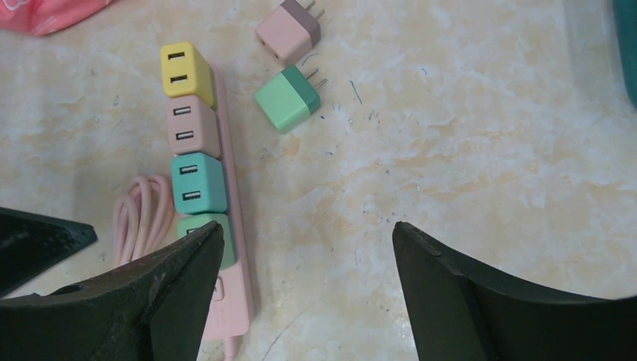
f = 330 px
**what's the x/y/z offset of the teal charger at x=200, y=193 from the fingertips in mm? camera axes: x right, y down, z forward**
(-76, -13, 69)

**What is the position of the pink power strip relative to the gripper's fingertip point, as x, y, z in mm with camera axes x right, y down, z forward?**
(-64, 82, 103)

**If the gripper's fingertips are the origin and the axes are the camera's (x right, y down, z forward), what are the green plug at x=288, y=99's coordinates in mm?**
(-21, -90, 124)

